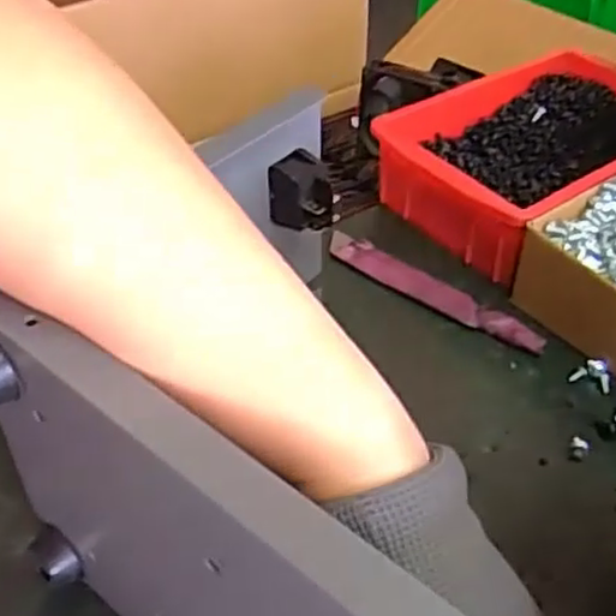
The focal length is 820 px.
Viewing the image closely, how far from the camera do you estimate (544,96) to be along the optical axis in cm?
57.5

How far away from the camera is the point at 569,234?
0.44m

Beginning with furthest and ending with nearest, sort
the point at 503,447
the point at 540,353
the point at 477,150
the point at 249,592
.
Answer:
the point at 477,150, the point at 540,353, the point at 503,447, the point at 249,592

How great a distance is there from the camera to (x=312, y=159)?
0.37m

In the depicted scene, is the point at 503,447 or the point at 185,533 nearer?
the point at 185,533

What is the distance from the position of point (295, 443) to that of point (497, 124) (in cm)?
40.3

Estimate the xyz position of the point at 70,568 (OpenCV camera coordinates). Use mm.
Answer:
(-95, 104, 330)

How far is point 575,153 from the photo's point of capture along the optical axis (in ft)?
1.81

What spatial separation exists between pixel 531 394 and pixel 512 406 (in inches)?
0.53

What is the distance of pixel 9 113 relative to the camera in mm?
214

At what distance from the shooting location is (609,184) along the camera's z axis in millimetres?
463

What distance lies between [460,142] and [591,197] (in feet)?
0.41

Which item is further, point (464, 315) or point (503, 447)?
point (464, 315)

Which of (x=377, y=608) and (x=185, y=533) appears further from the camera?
(x=185, y=533)

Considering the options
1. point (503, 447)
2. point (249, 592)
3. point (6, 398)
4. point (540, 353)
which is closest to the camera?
point (249, 592)

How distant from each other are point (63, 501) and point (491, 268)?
0.28 metres

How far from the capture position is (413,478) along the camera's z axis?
0.22 meters

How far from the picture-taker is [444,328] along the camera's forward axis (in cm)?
46.0

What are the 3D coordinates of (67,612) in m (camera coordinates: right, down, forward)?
(-0.098, 0.124, 0.335)

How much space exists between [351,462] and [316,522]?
2.9 centimetres

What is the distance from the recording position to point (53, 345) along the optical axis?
0.24 m

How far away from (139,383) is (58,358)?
2.7 cm

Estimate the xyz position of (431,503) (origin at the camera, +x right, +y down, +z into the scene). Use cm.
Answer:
(3.3, 5.1, 21.8)
